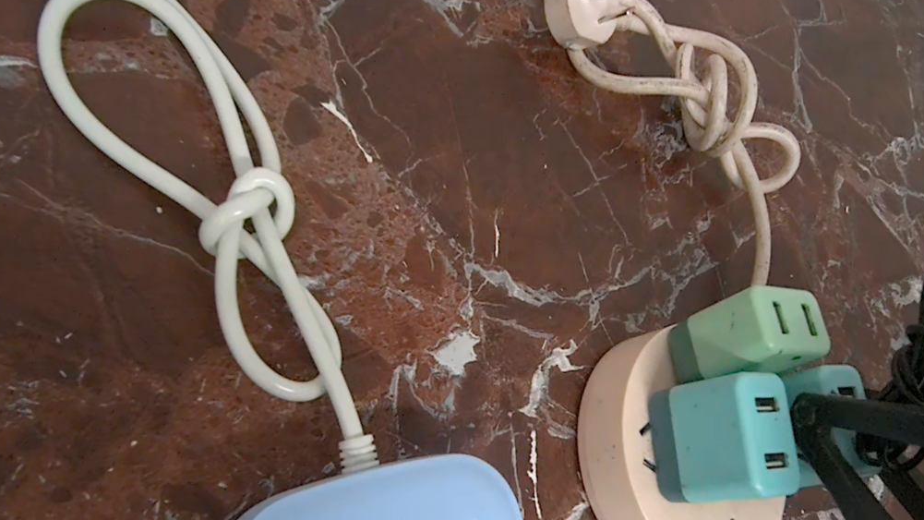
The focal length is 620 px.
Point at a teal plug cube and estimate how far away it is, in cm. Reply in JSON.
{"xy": [722, 425], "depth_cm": 22.9}
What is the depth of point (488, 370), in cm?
25.1
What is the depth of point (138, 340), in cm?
19.1
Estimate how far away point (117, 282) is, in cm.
19.1
